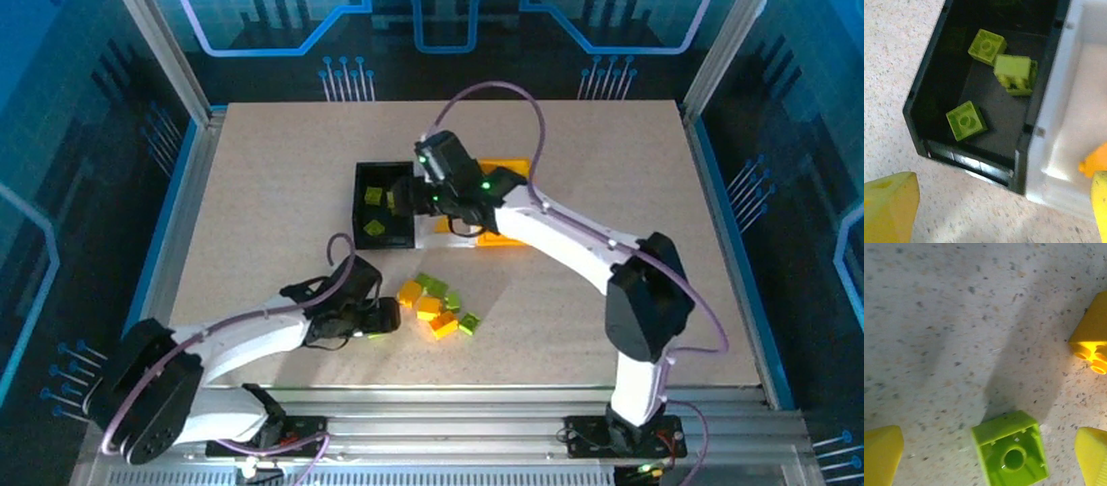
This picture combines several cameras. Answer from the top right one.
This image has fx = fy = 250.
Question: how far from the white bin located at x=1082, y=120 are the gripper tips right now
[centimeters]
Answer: 18 cm

